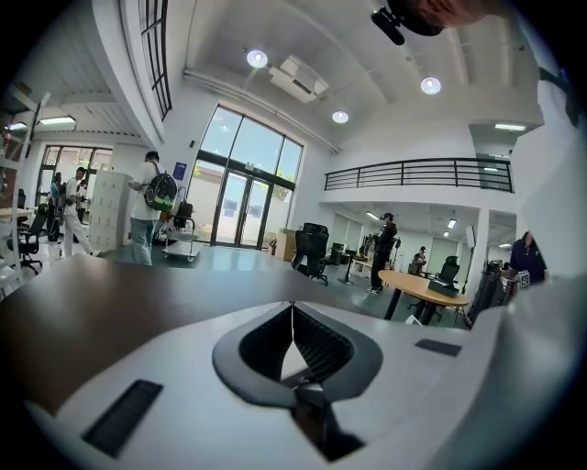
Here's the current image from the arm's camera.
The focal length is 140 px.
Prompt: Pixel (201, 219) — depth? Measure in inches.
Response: ~147.2 inches.

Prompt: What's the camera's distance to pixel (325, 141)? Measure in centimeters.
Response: ~504.3 centimeters.

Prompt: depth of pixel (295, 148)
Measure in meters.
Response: ~5.169 meters.

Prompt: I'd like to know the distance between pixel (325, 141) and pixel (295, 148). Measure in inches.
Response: ~49.7 inches.

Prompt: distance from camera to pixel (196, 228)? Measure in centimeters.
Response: ~370.6 centimeters.

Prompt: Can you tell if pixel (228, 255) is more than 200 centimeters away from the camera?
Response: Yep.

